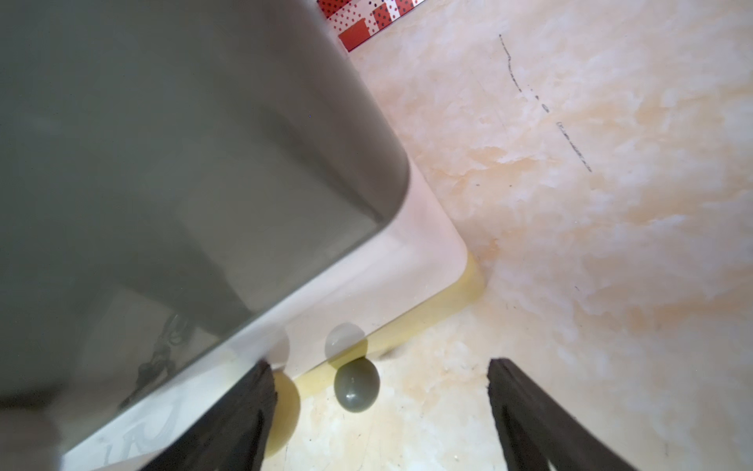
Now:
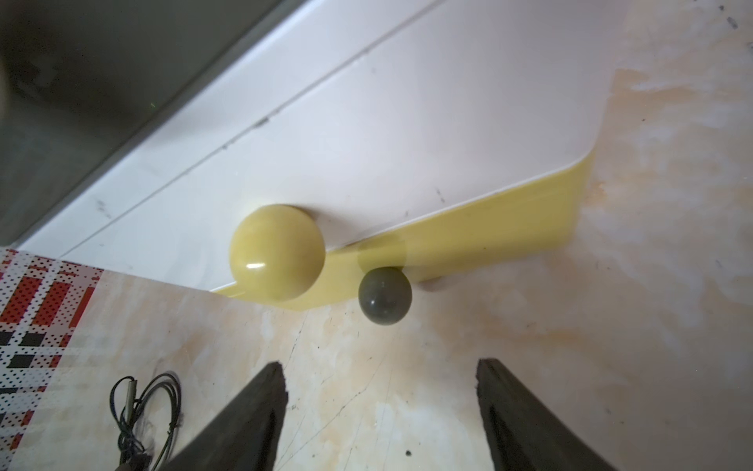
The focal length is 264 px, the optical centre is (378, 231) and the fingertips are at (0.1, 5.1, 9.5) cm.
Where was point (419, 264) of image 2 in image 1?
[378, 348]
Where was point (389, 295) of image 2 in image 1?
[361, 387]
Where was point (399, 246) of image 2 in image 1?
[363, 346]
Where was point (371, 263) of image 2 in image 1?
[341, 362]
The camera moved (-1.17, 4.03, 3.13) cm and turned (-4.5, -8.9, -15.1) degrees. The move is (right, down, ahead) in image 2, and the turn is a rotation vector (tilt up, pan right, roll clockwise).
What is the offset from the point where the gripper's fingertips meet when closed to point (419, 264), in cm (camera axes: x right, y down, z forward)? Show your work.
Same point in image 1: (378, 348)
Lens distortion: small, but non-square pixels can throw off triangulation
Depth ~ 14.0 cm
Right of the camera ~ 2.1 cm
Down from the camera ~ 1.6 cm
Offset = (right, down, depth) - fingertips = (2.1, 1.6, 14.0) - (0.1, 5.1, 9.5) = (2.0, -3.5, 4.5) cm
Between the fingers? no
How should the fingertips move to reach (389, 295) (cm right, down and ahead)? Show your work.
Same point in image 1: (361, 387)
Lens distortion: small, but non-square pixels can throw off triangulation
Depth ~ 12.9 cm
Right of the camera ~ 0.5 cm
Down from the camera ~ 2.9 cm
Offset = (right, down, depth) - fingertips = (0.5, 2.9, 12.9) - (0.1, 5.1, 9.5) = (0.4, -2.2, 3.4) cm
Between the fingers? no
